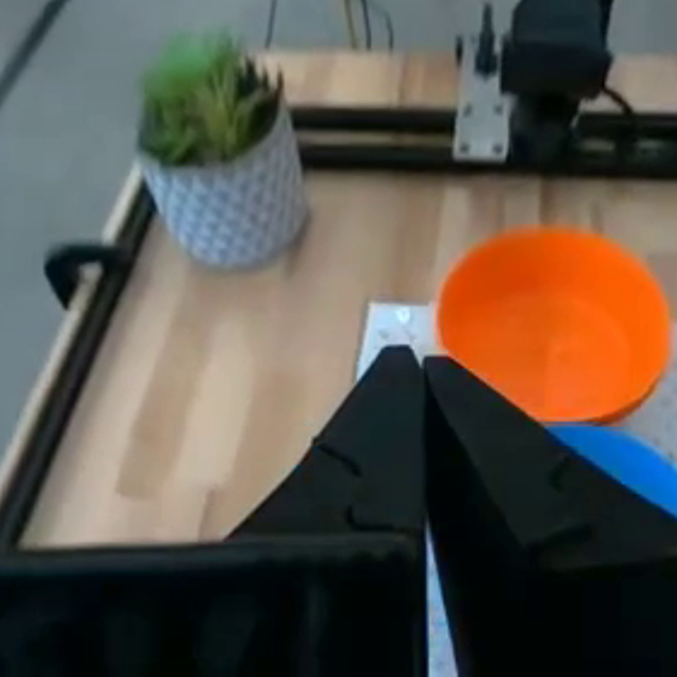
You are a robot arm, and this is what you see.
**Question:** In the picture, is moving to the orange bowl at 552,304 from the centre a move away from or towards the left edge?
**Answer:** Away from.

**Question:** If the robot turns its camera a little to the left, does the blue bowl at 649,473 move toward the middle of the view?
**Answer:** No.

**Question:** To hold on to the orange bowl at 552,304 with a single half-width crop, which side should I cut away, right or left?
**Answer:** Left.

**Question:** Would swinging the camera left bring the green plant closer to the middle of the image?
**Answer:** Yes.

